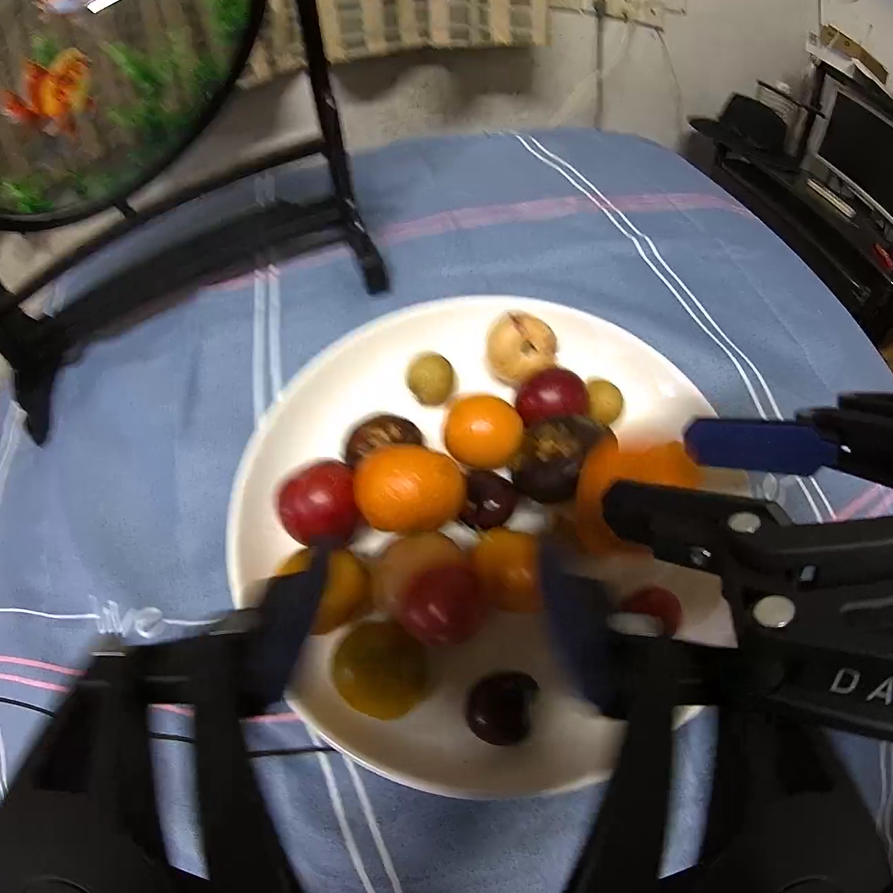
### To reach the white plate seen at (430, 750), which vertical direction in the picture must the orange seen at (406, 487) travel?
down

### From the orange seen at (406, 487), in which camera directions and by how much does the red tomato seen at (445, 609) lie? Left/right, up/down, forward/back please. In centimeters, please.
right by 1.5cm; down by 4.6cm; back by 0.9cm

### Would the gripper, opening to 7cm, be too small for the orange seen at (406, 487)?
nope

